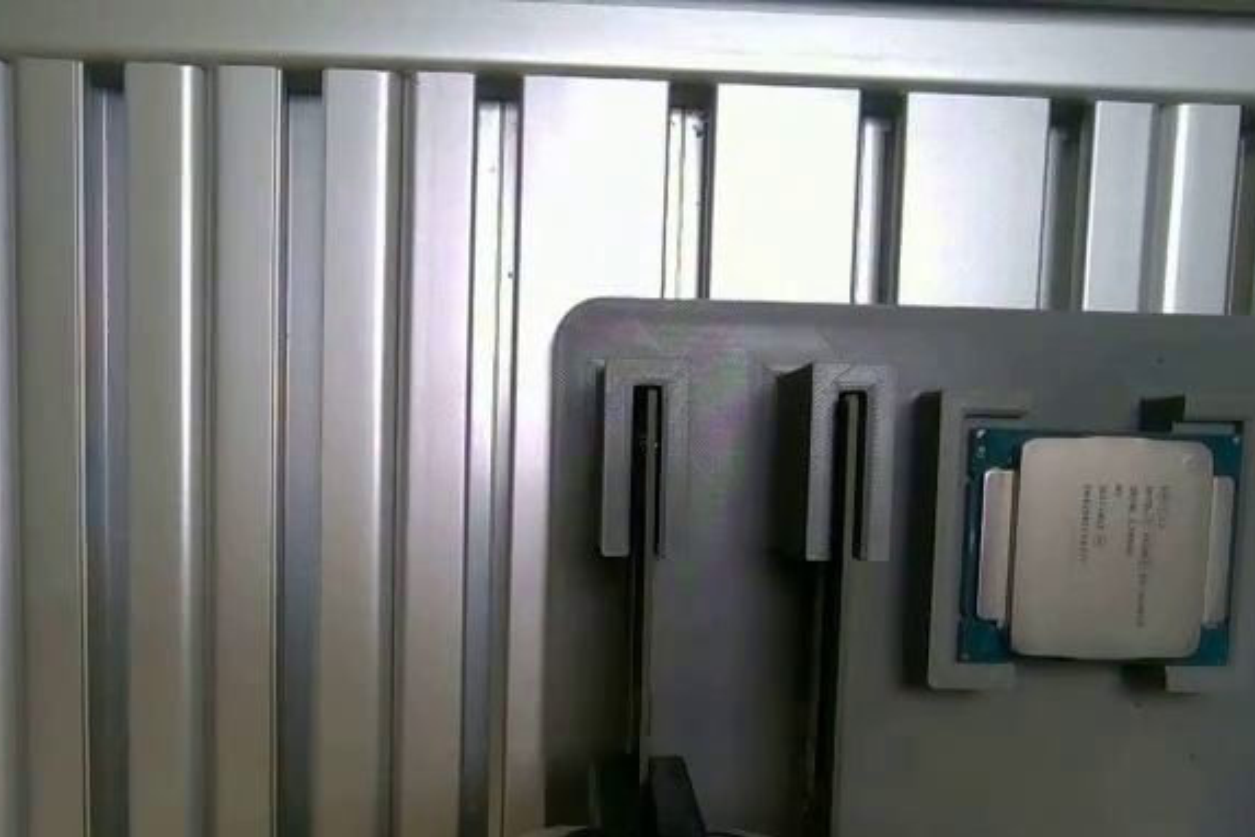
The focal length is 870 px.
Any idea how wide the square silver processor chip is?
A. 2cm
B. 4cm
Answer:
B.
how far away is the square silver processor chip from the camera in this shot
A. 78cm
B. 46cm
C. 16cm
D. 27cm
Answer:
C.
